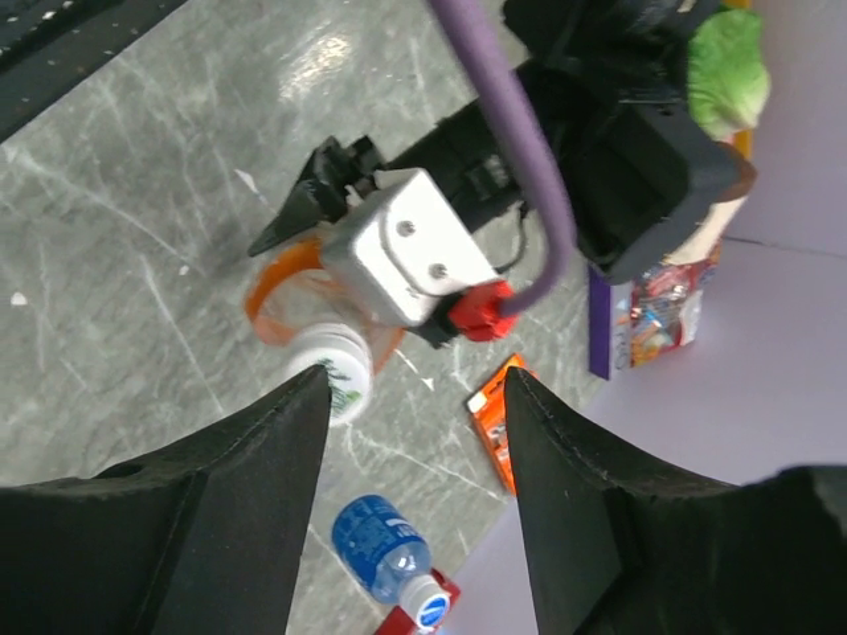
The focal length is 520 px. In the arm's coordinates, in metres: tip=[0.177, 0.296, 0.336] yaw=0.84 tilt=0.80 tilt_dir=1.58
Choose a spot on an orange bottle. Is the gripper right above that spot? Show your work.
Orange bottle: at (282, 294)
Spot straight below the gripper: (354, 337)
Offset right in the picture: about -0.007 m
Offset up in the picture: about 0.005 m
Picture right, in the arm's axes = (cos(yaw), sin(yaw)) = (cos(0.84), sin(0.84)) = (0.667, 0.745)
Picture up, in the arm's axes = (-sin(yaw), cos(yaw)) = (-0.745, 0.667)
Move = offset right * picture right + offset up * picture up = -0.007 * (0.667, 0.745) + 0.005 * (-0.745, 0.667) = (-0.008, -0.002) m
Target = tip + move = (0.177, 0.296) + (-0.008, -0.002) = (0.169, 0.294) m
Length of the move = sqrt((-0.008)^2 + (-0.002)^2) = 0.008 m
Lined up (within 0.02 m)? 0.008 < 0.02, so yes
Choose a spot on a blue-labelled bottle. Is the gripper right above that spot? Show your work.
Blue-labelled bottle: at (377, 540)
Spot straight below the gripper: (354, 337)
Offset right in the picture: about 0.081 m
Offset up in the picture: about -0.250 m
Picture right, in the arm's axes = (cos(yaw), sin(yaw)) = (cos(0.84), sin(0.84)) = (0.667, 0.745)
Picture up, in the arm's axes = (-sin(yaw), cos(yaw)) = (-0.745, 0.667)
Move = offset right * picture right + offset up * picture up = 0.081 * (0.667, 0.745) + (-0.250) * (-0.745, 0.667) = (0.240, -0.106) m
Target = tip + move = (0.177, 0.296) + (0.240, -0.106) = (0.417, 0.190) m
Length of the move = sqrt(0.240^2 + (-0.106)^2) = 0.262 m
Lined up (within 0.02 m)? 0.262 >= 0.02, so no
